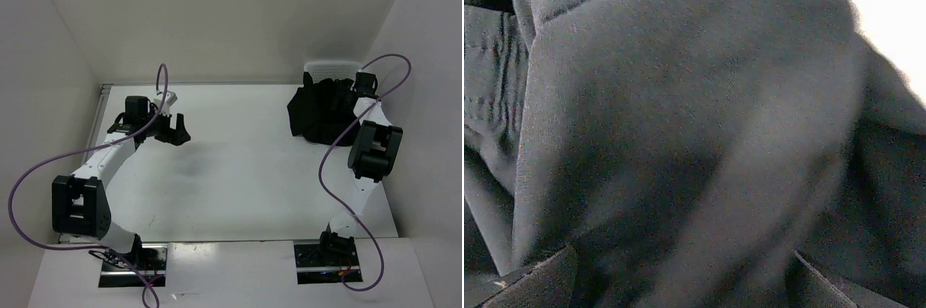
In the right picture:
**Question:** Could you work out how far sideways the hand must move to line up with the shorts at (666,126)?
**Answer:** 0.3 cm to the left.

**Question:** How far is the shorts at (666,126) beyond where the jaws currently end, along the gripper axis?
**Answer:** 1.7 cm.

